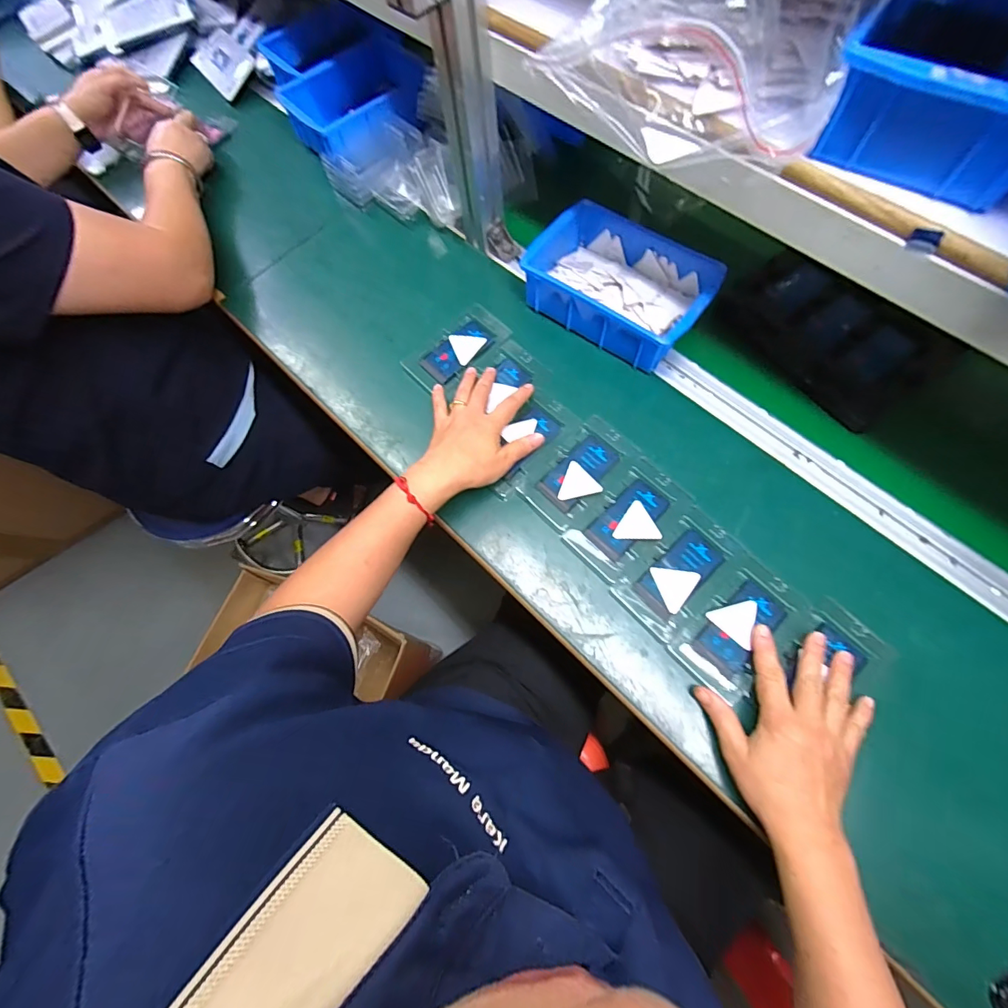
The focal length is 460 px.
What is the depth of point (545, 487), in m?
0.490
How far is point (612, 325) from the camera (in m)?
0.513
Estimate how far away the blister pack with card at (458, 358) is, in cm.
56.4
